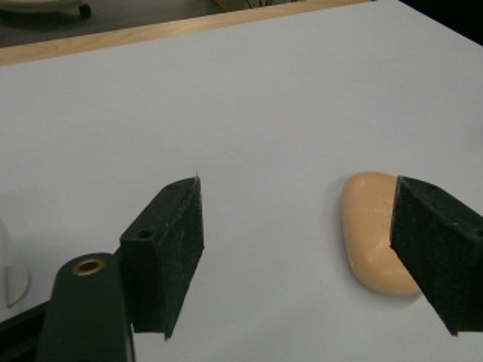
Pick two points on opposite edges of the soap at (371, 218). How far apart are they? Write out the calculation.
Actual span ≈ 8.7 cm
Endpoints: (362, 172), (387, 294)
Span in pixels = √((387 − 362)² + (294 − 172)²) = 125 px
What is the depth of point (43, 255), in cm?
19.7
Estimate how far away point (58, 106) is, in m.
0.283
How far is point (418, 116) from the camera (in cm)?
33.0
